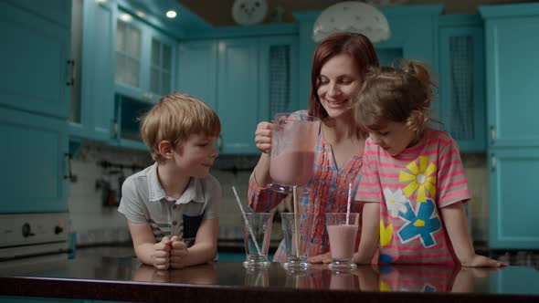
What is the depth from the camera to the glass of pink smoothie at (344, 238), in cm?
113.2
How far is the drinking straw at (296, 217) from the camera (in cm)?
109.9
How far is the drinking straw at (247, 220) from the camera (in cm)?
114.2
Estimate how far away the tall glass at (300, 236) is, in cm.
110.7
